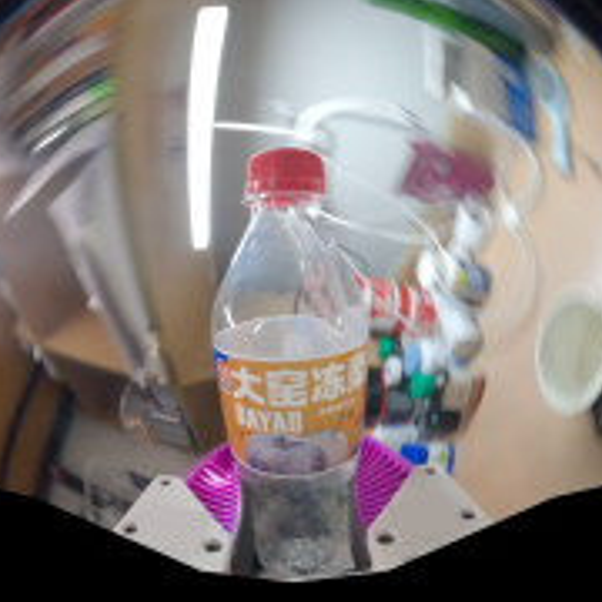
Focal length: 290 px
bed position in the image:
no bed visible
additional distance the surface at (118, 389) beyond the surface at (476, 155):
36.9 centimetres
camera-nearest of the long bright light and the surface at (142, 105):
the surface at (142, 105)
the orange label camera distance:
8.2 centimetres
